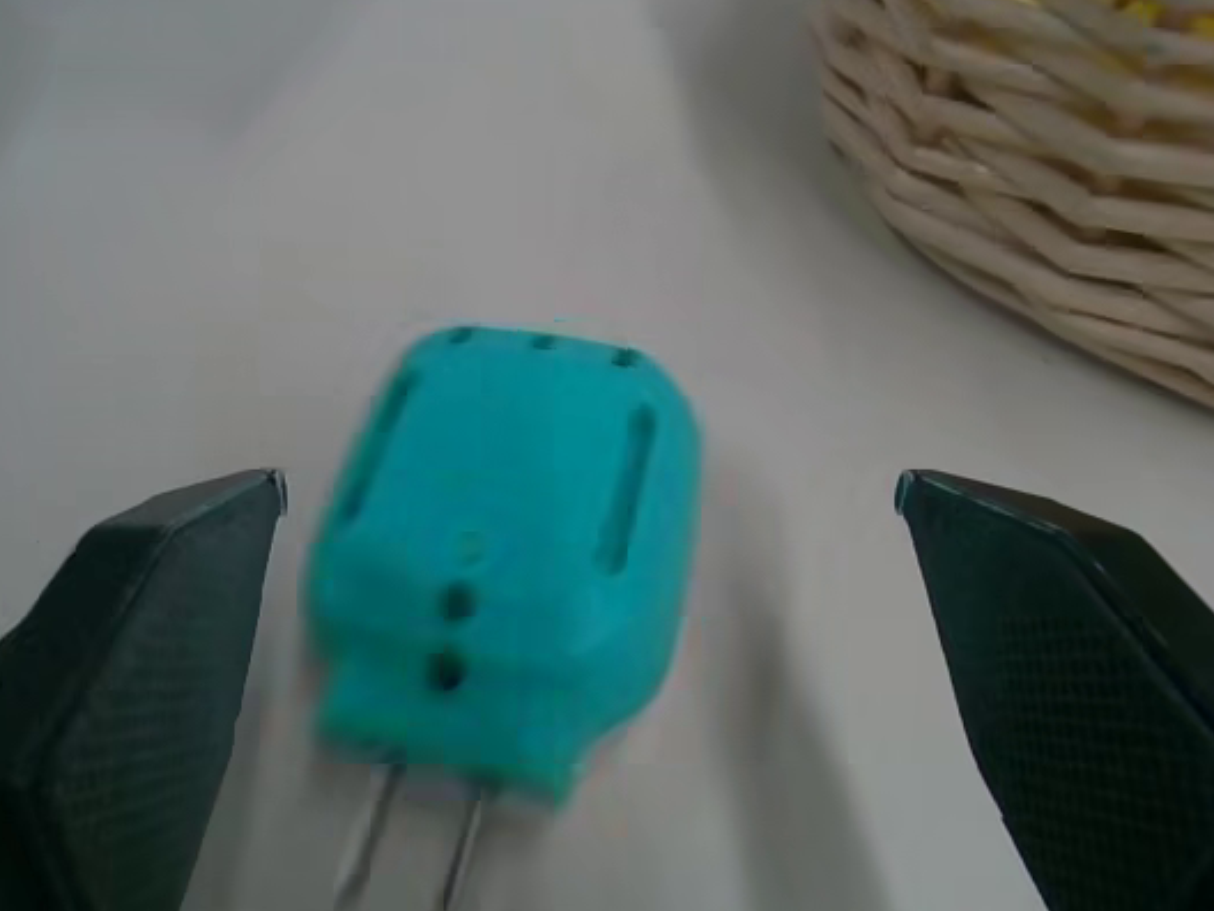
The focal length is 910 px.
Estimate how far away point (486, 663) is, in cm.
10.5
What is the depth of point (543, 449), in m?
0.120
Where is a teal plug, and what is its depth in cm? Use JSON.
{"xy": [509, 550], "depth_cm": 11.0}
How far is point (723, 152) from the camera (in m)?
0.210
